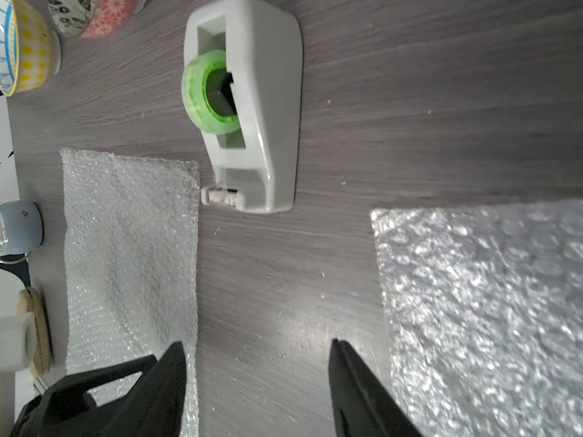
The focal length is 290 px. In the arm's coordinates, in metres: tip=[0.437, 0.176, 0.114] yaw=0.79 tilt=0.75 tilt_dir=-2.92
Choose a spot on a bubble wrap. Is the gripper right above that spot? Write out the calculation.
Bubble wrap: at (535, 299)
Where the gripper would land: (369, 270)
Error right in the image: about 0.072 m
Error up in the image: about 0.004 m
Image right, in the arm's axes = (cos(yaw), sin(yaw)) = (cos(0.79), sin(0.79)) = (0.704, 0.710)
Image up, in the arm's axes = (-sin(yaw), cos(yaw)) = (-0.710, 0.704)
Move = error right * image right + error up * image up = 0.072 * (0.704, 0.710) + 0.004 * (-0.710, 0.704) = (0.048, 0.054) m
Target = tip + move = (0.437, 0.176) + (0.048, 0.054) = (0.485, 0.230) m
Distance to move = sqrt(0.048^2 + 0.054^2) = 0.072 m
Lined up (within 0.02 m)? 0.072 >= 0.02, so no
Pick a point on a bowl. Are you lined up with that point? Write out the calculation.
Bowl: at (24, 45)
Where the gripper would land: (369, 270)
Error right in the image: about -0.382 m
Error up in the image: about 0.185 m
Image right, in the arm's axes = (cos(yaw), sin(yaw)) = (cos(0.79), sin(0.79)) = (0.704, 0.710)
Image up, in the arm's axes = (-sin(yaw), cos(yaw)) = (-0.710, 0.704)
Move = error right * image right + error up * image up = -0.382 * (0.704, 0.710) + 0.185 * (-0.710, 0.704) = (-0.400, -0.141) m
Target = tip + move = (0.437, 0.176) + (-0.400, -0.141) = (0.037, 0.035) m
Distance to move = sqrt((-0.400)^2 + (-0.141)^2) = 0.424 m
Lined up (within 0.02 m)? 0.424 >= 0.02, so no
